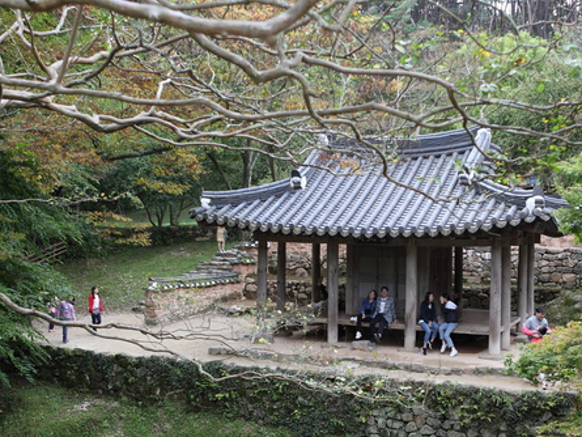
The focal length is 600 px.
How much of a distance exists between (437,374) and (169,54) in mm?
7125

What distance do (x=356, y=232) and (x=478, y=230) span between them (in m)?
2.18

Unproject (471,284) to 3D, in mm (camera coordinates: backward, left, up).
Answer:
(-16919, -5246, -1917)

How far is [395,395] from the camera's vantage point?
30.8ft

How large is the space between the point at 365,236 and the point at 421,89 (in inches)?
126

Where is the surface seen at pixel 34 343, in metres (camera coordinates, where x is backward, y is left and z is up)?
(-11.36, 4.71, -2.32)

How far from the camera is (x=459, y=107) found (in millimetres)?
3352

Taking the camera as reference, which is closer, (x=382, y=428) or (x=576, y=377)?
(x=576, y=377)

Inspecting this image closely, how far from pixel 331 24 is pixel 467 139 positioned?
8894 millimetres

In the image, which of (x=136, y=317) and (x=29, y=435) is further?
(x=136, y=317)

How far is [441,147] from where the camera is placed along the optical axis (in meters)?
12.4

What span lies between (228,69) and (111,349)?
6589 millimetres

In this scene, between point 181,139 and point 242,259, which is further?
point 242,259

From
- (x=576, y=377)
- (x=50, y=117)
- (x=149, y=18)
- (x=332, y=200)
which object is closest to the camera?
(x=149, y=18)

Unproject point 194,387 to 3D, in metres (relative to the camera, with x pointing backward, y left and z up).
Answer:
(-11.51, 1.84, -3.26)

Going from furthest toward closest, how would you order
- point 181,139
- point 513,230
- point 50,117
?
1. point 513,230
2. point 50,117
3. point 181,139

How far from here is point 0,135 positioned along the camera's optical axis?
990 cm

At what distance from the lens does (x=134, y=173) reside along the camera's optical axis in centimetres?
2198

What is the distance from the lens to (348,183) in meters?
12.7

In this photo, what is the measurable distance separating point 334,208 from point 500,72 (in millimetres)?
7519

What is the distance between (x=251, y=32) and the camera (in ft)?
8.21

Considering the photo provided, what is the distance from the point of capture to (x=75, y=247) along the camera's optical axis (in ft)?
75.3

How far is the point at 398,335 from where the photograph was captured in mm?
12744
